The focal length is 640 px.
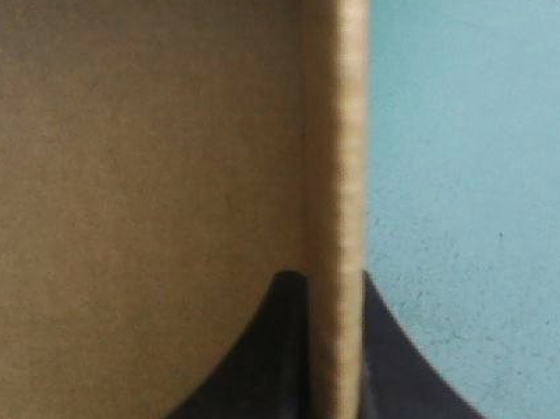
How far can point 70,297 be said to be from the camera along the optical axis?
0.185m

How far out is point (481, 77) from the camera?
0.485 metres

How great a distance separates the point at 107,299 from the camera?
18.4 centimetres

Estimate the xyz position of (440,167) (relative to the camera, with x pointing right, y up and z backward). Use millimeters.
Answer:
(117, 31, -461)

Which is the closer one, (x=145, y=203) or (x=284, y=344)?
(x=284, y=344)

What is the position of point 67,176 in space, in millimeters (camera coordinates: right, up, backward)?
(-57, 9, -177)

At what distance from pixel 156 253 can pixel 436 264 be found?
0.295 metres

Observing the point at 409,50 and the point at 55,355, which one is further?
the point at 409,50

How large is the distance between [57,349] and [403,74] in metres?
0.369

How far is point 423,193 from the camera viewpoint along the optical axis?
45.6 centimetres

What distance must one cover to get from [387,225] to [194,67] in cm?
30.4

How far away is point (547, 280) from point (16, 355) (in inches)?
13.66

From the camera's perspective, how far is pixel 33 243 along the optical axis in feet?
0.599

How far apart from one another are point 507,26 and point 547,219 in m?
0.164

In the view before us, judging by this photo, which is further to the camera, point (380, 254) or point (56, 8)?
point (380, 254)

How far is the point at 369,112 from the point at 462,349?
18.1 centimetres

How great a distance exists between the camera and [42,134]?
175mm

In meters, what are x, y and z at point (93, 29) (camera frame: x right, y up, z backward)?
(-0.048, 0.047, -0.167)

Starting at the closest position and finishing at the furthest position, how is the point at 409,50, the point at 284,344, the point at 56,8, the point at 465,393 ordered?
the point at 284,344 < the point at 56,8 < the point at 465,393 < the point at 409,50

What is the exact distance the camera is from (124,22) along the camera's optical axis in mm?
165

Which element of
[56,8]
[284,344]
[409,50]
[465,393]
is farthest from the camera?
[409,50]

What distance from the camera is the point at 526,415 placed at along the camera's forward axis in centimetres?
40.2

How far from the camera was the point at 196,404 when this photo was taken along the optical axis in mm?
79
